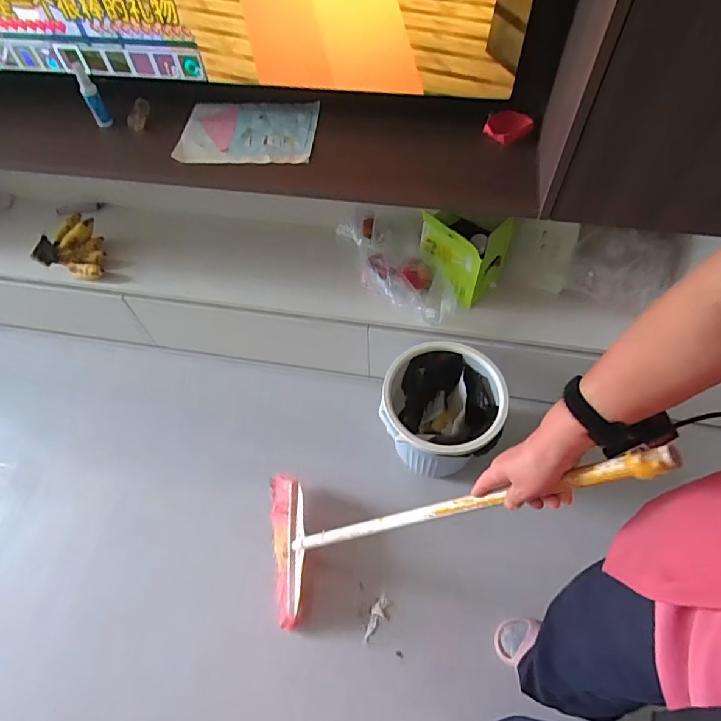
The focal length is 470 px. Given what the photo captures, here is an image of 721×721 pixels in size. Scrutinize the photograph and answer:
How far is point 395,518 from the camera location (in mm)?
752

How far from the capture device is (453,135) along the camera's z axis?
856 mm

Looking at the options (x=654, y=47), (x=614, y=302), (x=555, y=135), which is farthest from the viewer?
(x=614, y=302)

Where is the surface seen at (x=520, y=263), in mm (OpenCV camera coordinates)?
(389, -235, 1145)

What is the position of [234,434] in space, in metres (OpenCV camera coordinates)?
(-0.374, 0.219, 1.392)

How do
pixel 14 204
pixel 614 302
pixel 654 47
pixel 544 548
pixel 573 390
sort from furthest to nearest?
1. pixel 14 204
2. pixel 544 548
3. pixel 614 302
4. pixel 654 47
5. pixel 573 390

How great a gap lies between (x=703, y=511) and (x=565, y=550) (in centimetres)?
74.4

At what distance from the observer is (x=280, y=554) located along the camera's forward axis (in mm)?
1050

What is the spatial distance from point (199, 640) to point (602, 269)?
1.192m

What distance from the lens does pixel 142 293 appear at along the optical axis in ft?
3.890

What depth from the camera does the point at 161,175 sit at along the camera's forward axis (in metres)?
0.867

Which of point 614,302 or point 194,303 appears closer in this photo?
point 614,302

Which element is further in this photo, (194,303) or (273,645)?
(194,303)

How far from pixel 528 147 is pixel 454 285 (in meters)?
0.312

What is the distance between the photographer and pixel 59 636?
1098mm

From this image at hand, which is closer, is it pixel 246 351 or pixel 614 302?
pixel 614 302

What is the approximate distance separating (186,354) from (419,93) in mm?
929

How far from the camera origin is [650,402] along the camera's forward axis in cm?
41.3

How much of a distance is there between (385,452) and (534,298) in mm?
674

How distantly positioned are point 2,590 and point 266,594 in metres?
0.693

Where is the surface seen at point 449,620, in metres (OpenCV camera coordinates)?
(0.199, 0.585, 1.057)

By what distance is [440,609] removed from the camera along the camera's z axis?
107.3 cm

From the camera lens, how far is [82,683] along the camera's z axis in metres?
1.029
